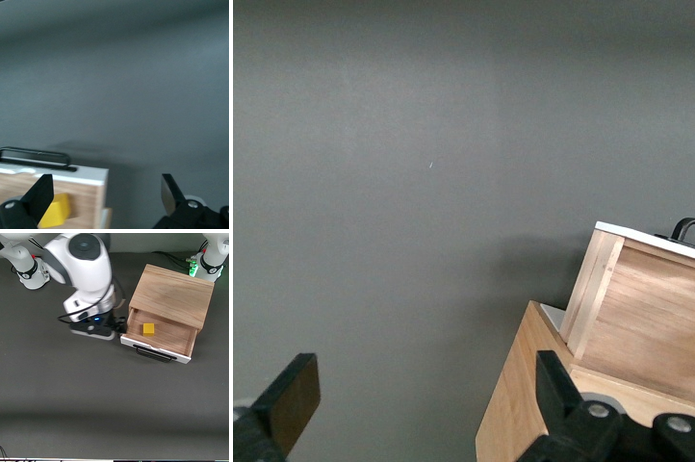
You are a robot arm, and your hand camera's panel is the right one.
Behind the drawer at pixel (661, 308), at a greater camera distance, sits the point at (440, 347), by 0.132 m.
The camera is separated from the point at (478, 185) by 0.548 m.
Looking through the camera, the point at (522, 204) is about 0.555 m away.
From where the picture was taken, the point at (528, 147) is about 0.541 m away.
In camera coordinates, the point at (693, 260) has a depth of 0.409 m.
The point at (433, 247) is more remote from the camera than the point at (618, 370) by 0.096 m.
